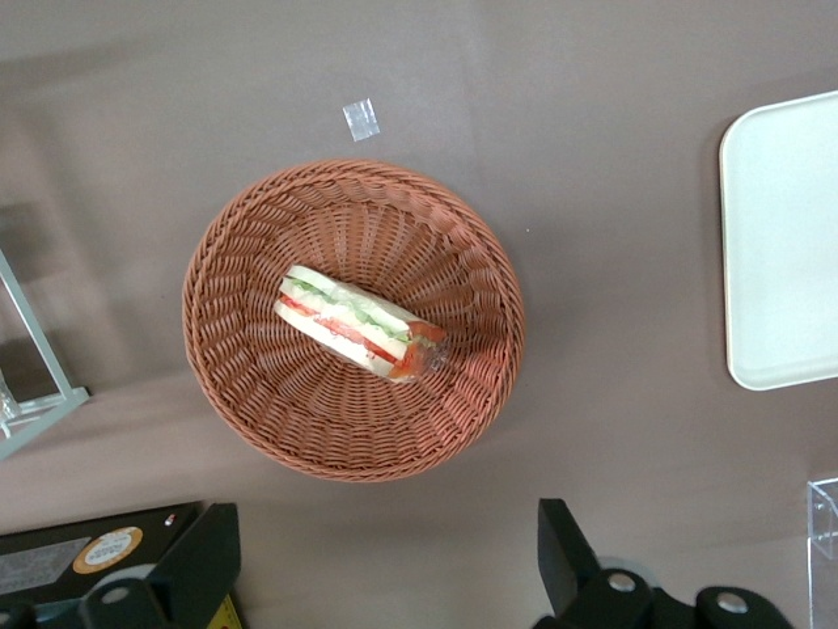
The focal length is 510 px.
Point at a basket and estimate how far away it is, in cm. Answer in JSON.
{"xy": [354, 459], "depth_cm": 49.3}
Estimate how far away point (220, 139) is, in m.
0.45
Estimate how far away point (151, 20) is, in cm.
41.6
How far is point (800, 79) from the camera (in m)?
0.42
